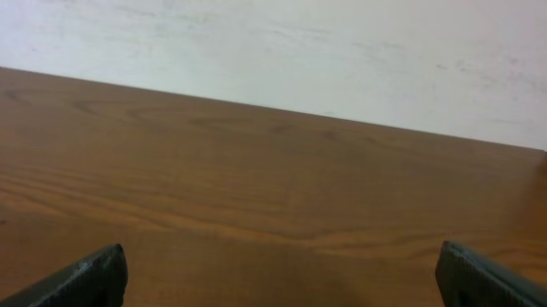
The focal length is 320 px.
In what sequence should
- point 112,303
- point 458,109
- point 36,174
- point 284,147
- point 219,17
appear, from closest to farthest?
point 112,303
point 36,174
point 284,147
point 219,17
point 458,109

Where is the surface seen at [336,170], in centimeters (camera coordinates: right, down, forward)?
(9.0, 2.4, 45.0)

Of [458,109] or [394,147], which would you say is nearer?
[394,147]

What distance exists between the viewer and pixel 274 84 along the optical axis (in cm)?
57.7

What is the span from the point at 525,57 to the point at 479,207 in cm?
29.2

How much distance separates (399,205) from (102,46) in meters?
0.558

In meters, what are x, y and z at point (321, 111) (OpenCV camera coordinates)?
(0.090, -0.079, 0.597)

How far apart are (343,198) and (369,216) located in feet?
0.128

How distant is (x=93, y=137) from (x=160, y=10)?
0.800ft

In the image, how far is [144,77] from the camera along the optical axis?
23.25 inches

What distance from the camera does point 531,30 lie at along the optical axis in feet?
1.634

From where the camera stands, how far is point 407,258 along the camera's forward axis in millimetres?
325

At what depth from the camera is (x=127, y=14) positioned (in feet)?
1.758

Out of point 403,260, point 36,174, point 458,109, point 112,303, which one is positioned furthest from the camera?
point 458,109

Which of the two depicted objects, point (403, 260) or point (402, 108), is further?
point (402, 108)

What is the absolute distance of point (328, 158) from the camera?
0.473 metres

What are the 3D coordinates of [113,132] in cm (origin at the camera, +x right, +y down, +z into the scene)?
(-23.0, -3.1, 45.7)

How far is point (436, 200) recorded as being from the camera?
16.54 inches

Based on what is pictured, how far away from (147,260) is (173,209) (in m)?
0.070

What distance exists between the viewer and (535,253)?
35.7 cm

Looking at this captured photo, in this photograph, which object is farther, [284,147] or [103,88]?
[103,88]

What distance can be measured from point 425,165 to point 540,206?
0.162 metres

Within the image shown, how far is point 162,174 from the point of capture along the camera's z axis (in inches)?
15.29
